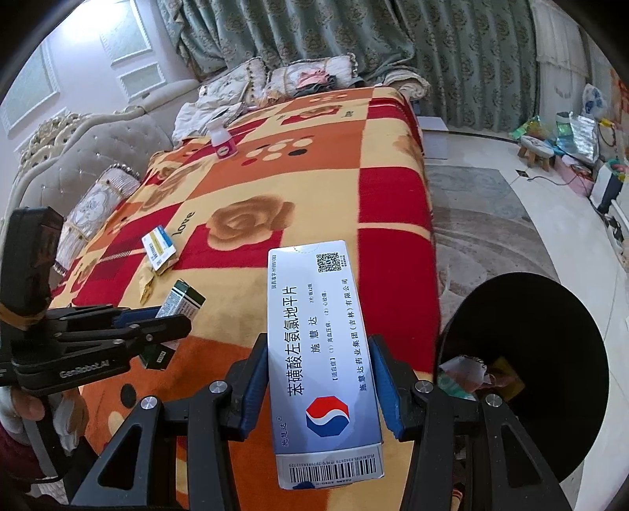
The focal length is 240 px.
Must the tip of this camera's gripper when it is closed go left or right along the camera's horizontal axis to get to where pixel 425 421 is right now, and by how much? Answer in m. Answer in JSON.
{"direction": "right", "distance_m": 0.031}

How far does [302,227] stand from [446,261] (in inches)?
26.61

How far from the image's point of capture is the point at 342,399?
89 mm

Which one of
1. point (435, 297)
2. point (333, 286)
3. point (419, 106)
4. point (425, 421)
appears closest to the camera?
point (425, 421)

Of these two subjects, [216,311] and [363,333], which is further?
[216,311]

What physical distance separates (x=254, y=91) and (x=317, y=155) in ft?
5.34

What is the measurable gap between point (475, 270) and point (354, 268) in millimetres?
707

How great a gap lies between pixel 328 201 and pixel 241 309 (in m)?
0.16

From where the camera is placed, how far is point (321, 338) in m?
0.10

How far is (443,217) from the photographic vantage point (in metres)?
0.87

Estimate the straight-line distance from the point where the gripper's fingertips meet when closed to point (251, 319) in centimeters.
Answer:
9.0

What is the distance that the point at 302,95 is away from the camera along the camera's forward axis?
3.549ft

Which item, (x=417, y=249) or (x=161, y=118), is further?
(x=161, y=118)

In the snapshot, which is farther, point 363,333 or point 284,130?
point 284,130

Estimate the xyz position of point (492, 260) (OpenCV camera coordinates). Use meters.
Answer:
(0.626, -0.066, 0.695)

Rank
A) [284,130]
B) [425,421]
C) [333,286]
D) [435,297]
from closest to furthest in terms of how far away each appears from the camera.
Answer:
[425,421] → [333,286] → [435,297] → [284,130]

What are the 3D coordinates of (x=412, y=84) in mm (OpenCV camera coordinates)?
(464, -940, 820)

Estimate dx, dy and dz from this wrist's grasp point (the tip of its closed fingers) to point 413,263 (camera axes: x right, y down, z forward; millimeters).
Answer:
(81, -50, 65)

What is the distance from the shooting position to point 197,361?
0.609 feet

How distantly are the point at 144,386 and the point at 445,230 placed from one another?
97.8cm

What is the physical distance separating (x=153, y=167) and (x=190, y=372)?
3.619 feet

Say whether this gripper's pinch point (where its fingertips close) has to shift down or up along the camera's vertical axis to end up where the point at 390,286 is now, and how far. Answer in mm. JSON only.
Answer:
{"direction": "up", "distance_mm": 31}

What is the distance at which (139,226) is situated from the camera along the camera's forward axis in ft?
1.39

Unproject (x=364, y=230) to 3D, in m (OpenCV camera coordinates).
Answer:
(0.047, -0.048, 0.230)

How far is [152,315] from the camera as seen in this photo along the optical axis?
0.16m

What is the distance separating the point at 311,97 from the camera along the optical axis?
0.79 meters

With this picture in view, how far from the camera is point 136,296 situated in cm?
27.0
